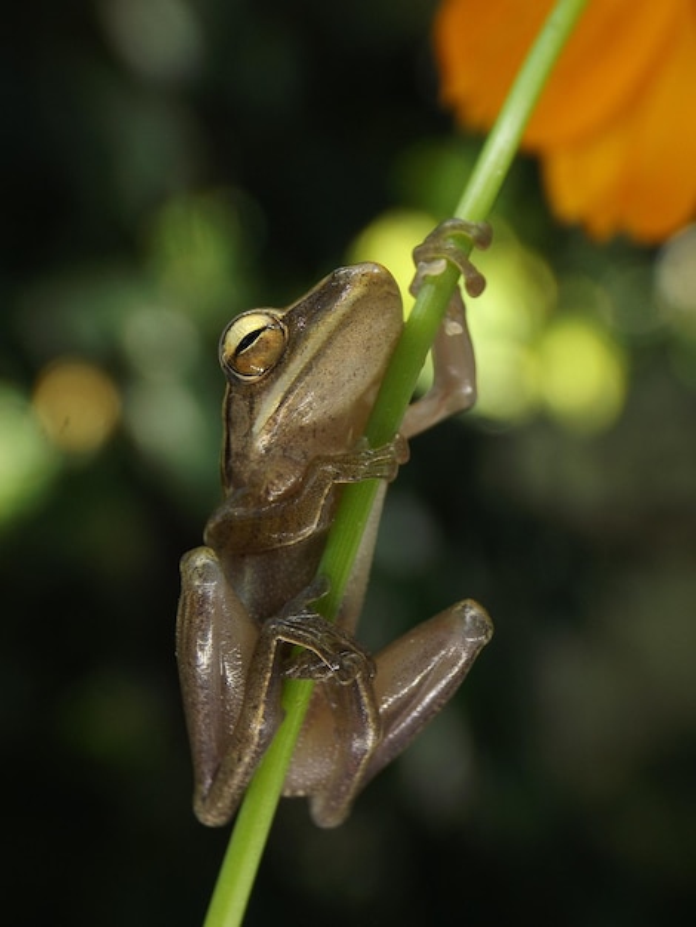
What's the camera's distance to the tree frog near (283, 551)? Roughly is fine. Reply in plain English.
Answer: I'd estimate 16 centimetres.
